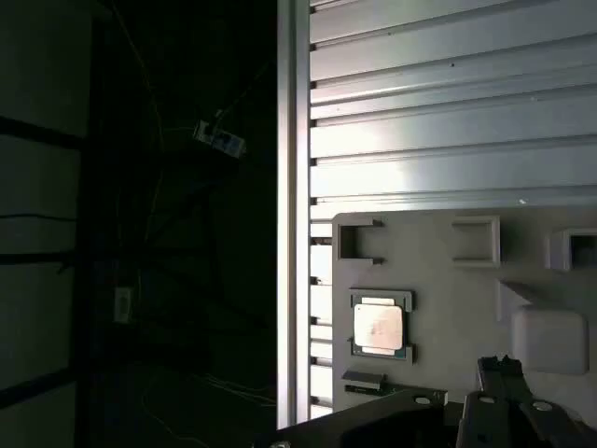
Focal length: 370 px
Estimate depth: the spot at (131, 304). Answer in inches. Approximately 56.9 in.
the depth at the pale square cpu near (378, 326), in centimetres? Approximately 29.3 cm.
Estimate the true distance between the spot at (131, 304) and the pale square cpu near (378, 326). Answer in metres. Around 1.373 m, point to point.
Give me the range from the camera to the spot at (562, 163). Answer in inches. Somewhere near 10.0 in.
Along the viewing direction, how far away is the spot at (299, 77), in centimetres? Maybe 34.5 cm.
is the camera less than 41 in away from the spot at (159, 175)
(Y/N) N
